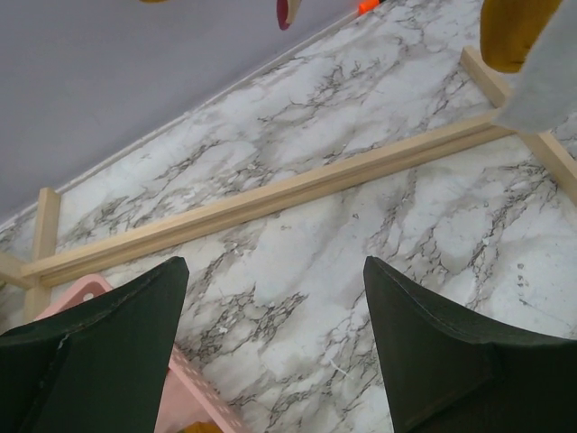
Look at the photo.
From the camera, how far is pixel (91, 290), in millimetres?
319 millimetres
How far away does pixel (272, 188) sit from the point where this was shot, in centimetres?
37.9 centimetres
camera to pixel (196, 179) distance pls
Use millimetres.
462 millimetres
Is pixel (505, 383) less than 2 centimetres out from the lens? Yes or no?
no
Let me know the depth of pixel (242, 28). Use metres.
0.504 metres
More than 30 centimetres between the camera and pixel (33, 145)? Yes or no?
yes
